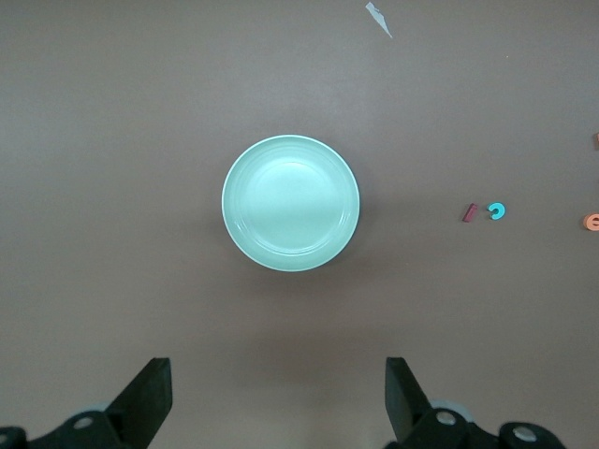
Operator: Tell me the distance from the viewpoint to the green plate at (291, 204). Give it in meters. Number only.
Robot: 0.540
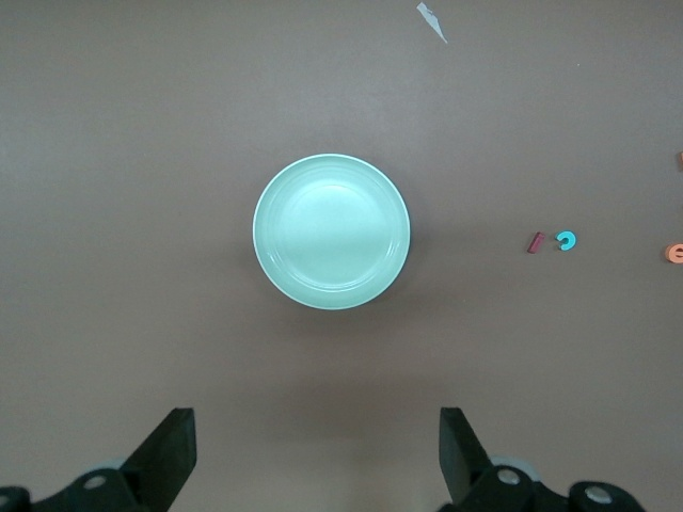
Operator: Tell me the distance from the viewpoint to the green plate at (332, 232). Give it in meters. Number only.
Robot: 0.539
